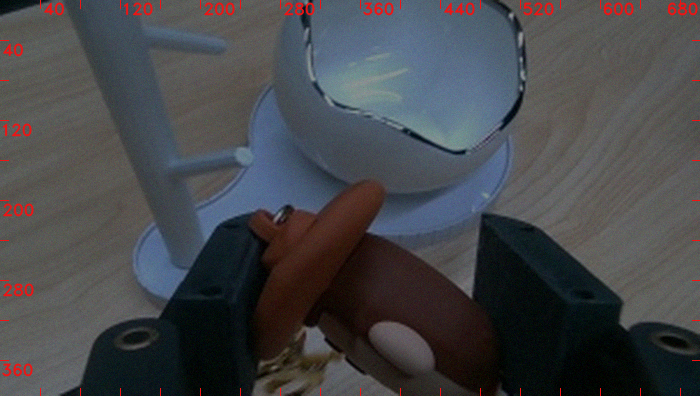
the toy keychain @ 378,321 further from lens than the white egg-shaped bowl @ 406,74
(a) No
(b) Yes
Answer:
(a) No
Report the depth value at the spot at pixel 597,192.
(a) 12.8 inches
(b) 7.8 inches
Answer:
(a) 12.8 inches
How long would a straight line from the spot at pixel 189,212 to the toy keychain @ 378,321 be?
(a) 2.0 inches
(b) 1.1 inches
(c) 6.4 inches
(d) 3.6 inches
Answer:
(c) 6.4 inches
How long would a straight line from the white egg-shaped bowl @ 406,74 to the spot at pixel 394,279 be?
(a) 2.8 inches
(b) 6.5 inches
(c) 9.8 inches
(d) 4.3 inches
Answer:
(c) 9.8 inches
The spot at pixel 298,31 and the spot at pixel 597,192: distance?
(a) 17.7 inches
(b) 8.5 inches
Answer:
(b) 8.5 inches
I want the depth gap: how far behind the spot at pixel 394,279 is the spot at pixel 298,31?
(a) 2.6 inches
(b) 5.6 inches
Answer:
(b) 5.6 inches
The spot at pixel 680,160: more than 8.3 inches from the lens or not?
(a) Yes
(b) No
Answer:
(a) Yes
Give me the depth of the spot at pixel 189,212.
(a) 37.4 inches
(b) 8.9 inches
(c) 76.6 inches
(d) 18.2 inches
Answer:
(b) 8.9 inches
